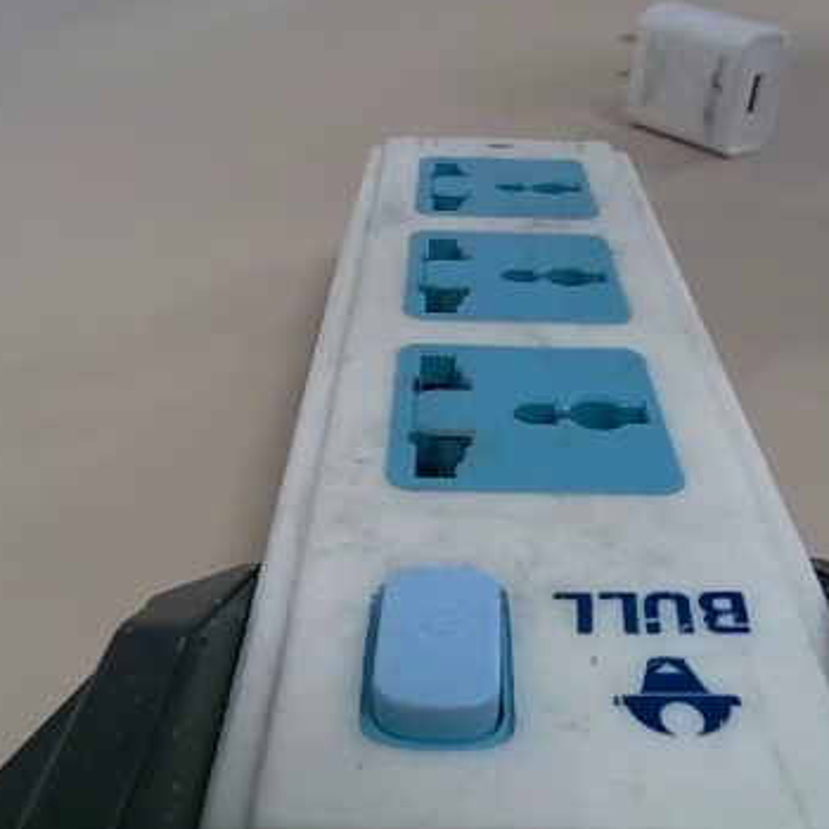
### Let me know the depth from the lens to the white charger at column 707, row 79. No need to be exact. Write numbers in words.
twenty-seven centimetres

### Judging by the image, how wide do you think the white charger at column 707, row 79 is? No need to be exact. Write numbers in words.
five centimetres

